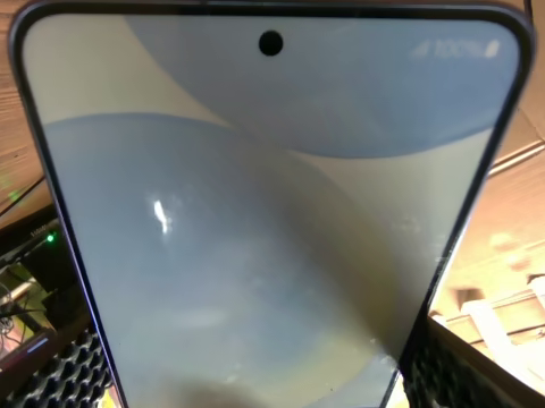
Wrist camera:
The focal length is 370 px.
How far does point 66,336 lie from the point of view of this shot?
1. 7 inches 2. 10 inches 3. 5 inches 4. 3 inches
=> 4
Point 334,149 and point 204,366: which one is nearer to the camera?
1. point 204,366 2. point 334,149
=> 2
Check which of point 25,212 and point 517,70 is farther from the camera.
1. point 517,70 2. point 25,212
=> 2
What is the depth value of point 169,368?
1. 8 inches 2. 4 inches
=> 2
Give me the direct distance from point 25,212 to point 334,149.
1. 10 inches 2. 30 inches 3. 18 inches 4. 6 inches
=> 3
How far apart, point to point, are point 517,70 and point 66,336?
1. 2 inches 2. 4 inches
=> 2
